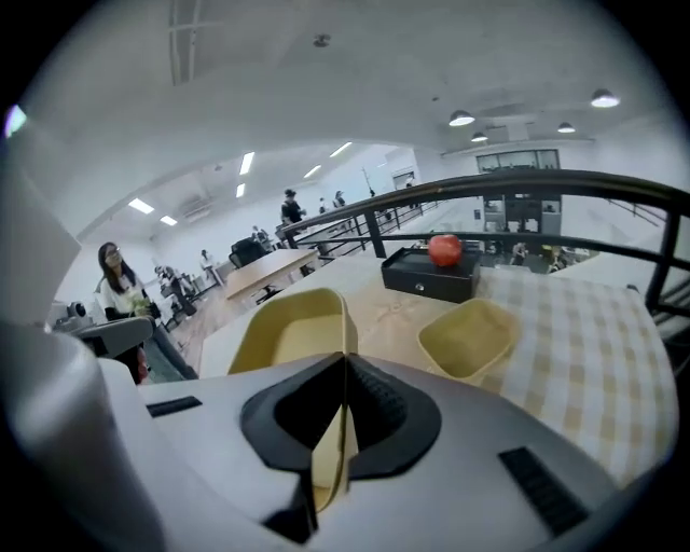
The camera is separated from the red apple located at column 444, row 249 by 34.4 centimetres.
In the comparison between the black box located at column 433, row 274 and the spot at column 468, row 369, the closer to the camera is the spot at column 468, row 369.
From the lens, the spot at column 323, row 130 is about 225.0 centimetres away.
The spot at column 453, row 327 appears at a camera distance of 27.5 centimetres.
